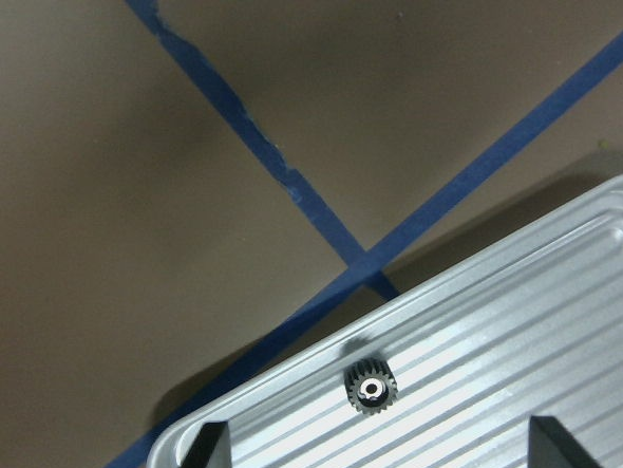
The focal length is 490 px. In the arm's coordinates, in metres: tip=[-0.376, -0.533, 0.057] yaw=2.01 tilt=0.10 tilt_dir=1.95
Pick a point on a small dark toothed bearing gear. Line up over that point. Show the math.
Small dark toothed bearing gear: pixel (370, 379)
Spot straight below the gripper: (357, 377)
Gap right in the picture ≈ 0.006 m
Gap up in the picture ≈ -0.002 m
Picture right, in the arm's axes = (cos(yaw), sin(yaw)) = (cos(2.01), sin(2.01)) = (-0.425, 0.905)
Picture up, in the arm's axes = (-sin(yaw), cos(yaw)) = (-0.905, -0.425)
Move = gap right · picture right + gap up · picture up = 0.006 · (-0.425, 0.905) + (-0.002) · (-0.905, -0.425) = (-0.001, 0.006) m
Target = tip + move = (-0.376, -0.533) + (-0.001, 0.006) = (-0.377, -0.527) m
Distance to move = √((-0.001)² + 0.006²) = 0.006 m
Lined up before moving (within 0.02 m)? 0.006 < 0.02, so yes
